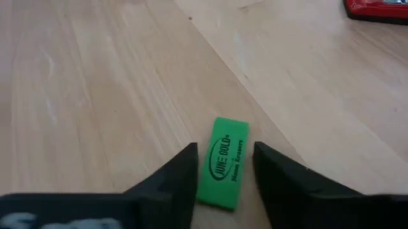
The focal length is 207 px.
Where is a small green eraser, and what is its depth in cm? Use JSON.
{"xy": [224, 159], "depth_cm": 9.7}
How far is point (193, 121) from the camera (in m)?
0.112
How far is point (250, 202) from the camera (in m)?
0.092
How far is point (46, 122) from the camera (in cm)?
11.0
